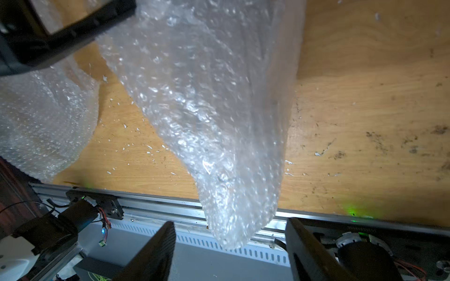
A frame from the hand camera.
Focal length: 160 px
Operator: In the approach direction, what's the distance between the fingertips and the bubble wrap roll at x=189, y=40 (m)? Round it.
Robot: ~0.05m
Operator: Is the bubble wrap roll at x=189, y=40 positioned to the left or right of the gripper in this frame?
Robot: left
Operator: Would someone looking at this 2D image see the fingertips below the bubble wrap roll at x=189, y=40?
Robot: yes
